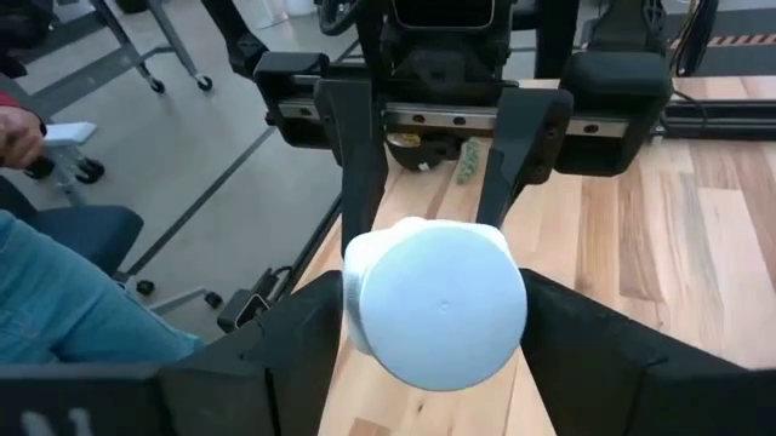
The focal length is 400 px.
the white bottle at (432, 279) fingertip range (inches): 0.7
